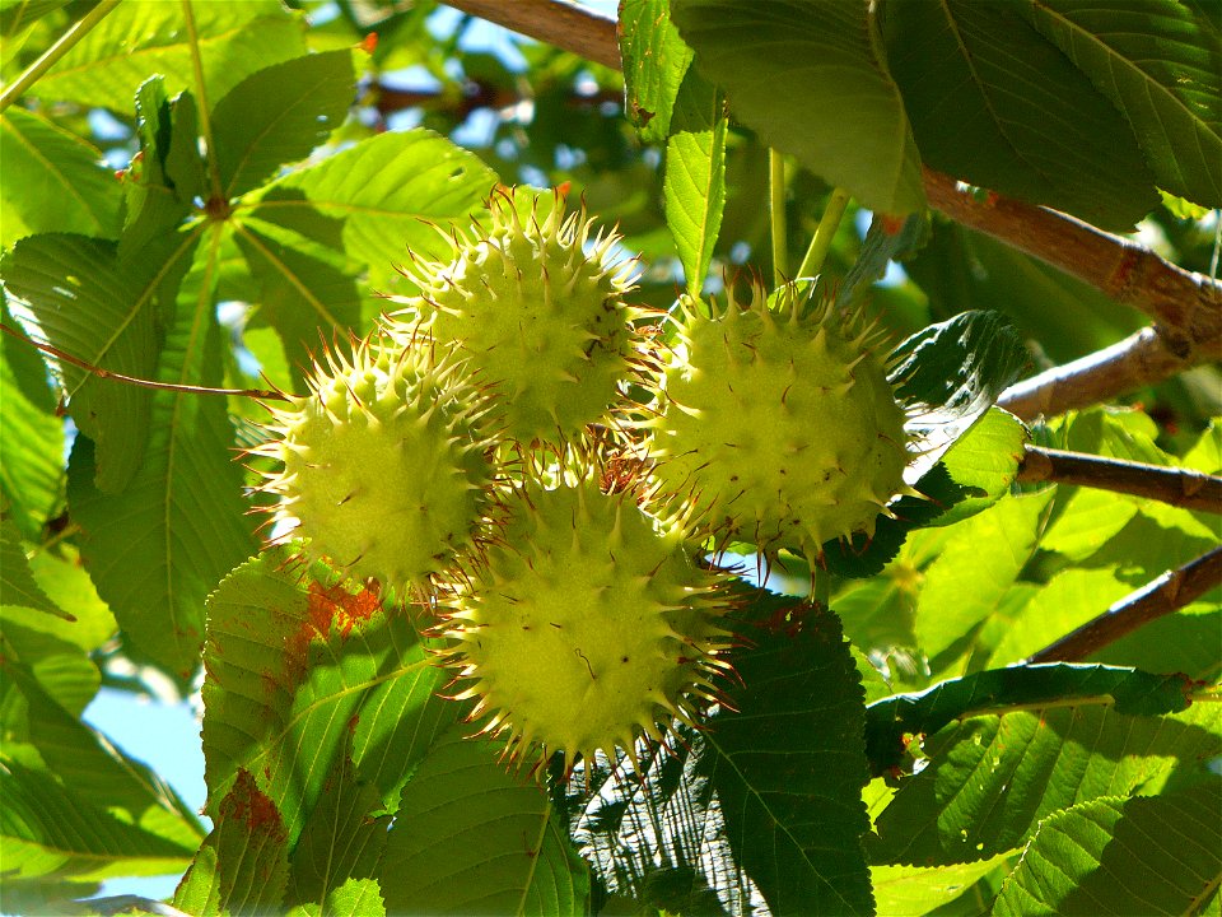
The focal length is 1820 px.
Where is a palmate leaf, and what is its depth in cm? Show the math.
Pixel: (168, 493)
Opposite edges: (149, 653), (214, 229)
Size in pixels = √((214 - 149)² + (653 - 229)²) = 429 px
Physical size ≈ 10.8 cm
Depth = focal length · physical size / size in pixels = 1820 · 10.8 / 429 = 45.8 cm
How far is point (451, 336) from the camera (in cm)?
37.0
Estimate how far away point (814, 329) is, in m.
0.354
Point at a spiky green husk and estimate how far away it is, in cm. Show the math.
Pixel: (584, 625)
Opposite edges: (508, 750), (661, 526)
Size in pixels = √((661 - 508)² + (750 - 526)²) = 271 px
Physical size ≈ 5.1 cm
Depth = focal length · physical size / size in pixels = 1820 · 5.1 / 271 = 34.3 cm
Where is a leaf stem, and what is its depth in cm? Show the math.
Pixel: (778, 217)
Opposite edges: (775, 150), (780, 284)
Size in pixels = √((780 - 775)² + (284 - 150)²) = 134 px
Physical size ≈ 2.9 cm
Depth = focal length · physical size / size in pixels = 1820 · 2.9 / 134 = 39.4 cm
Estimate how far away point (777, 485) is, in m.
0.348
